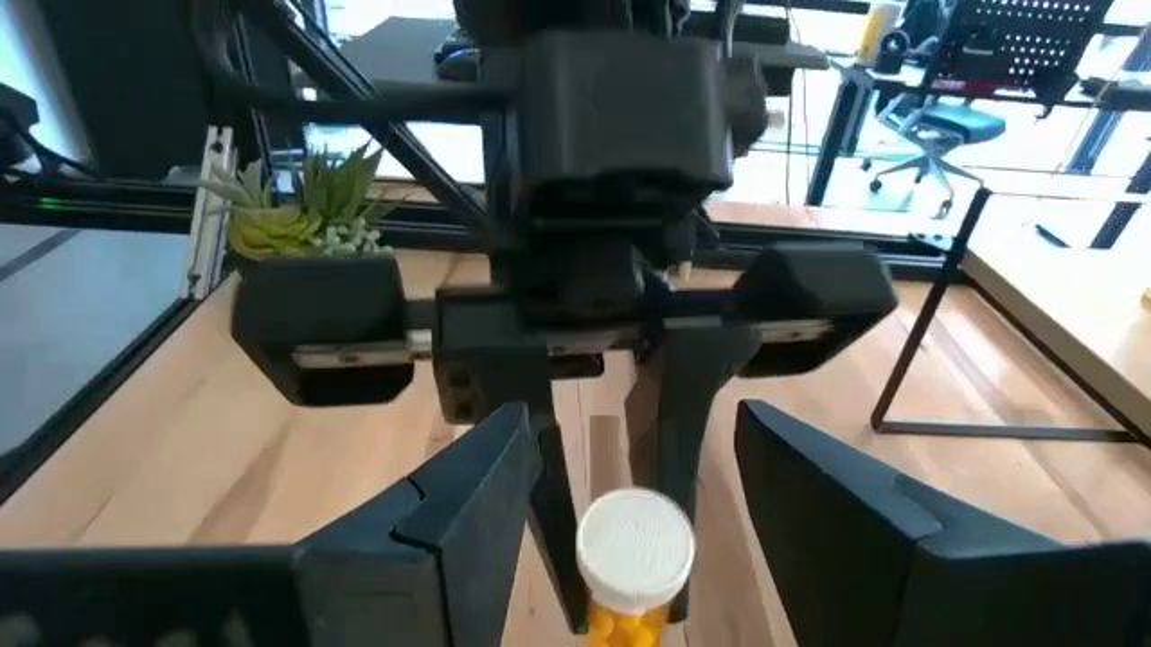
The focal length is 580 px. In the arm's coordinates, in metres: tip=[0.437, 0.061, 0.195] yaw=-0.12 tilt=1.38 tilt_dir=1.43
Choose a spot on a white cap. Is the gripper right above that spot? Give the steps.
White cap: pixel (633, 536)
Where the gripper would land: (623, 538)
Gap right in the image ≈ 0.002 m
Gap up in the image ≈ 0.001 m
Image right, in the arm's axes = (cos(yaw), sin(yaw)) = (cos(-0.12), sin(-0.12)) = (0.993, -0.120)
Image up, in the arm's axes = (-sin(yaw), cos(yaw)) = (0.120, 0.993)
Move = gap right × image right + gap up × image up = 0.002 × (0.993, -0.120) + 0.001 × (0.120, 0.993) = (0.002, 0.001) m
Target = tip + move = (0.437, 0.061) + (0.002, 0.001) = (0.439, 0.062) m
Length of the move = √(0.002² + 0.001²) = 0.002 m
Lined up (within 0.02 m)? 0.002 < 0.02, so yes
